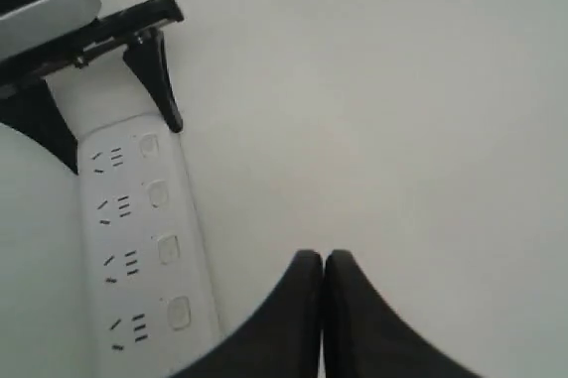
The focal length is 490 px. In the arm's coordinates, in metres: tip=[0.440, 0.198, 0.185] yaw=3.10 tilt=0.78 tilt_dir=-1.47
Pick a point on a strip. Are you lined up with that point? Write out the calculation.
Strip: pixel (148, 254)
Where the gripper would land if it went straight down: (358, 357)
Gap right in the picture ≈ -0.135 m
Gap up in the picture ≈ 0.061 m
Picture right, in the arm's axes = (cos(yaw), sin(yaw)) = (cos(3.10), sin(3.10)) = (-0.999, 0.042)
Picture up, in the arm's axes = (-sin(yaw), cos(yaw)) = (-0.042, -0.999)
Move = gap right × picture right + gap up × picture up = -0.135 × (-0.999, 0.042) + 0.061 × (-0.042, -0.999) = (0.132, -0.067) m
Goal = tip + move = (0.440, 0.198) + (0.132, -0.067) = (0.572, 0.131) m
Distance to move = √(0.132² + (-0.067)²) = 0.148 m
Lined up (within 0.02 m)? 0.148 ≥ 0.02, so no
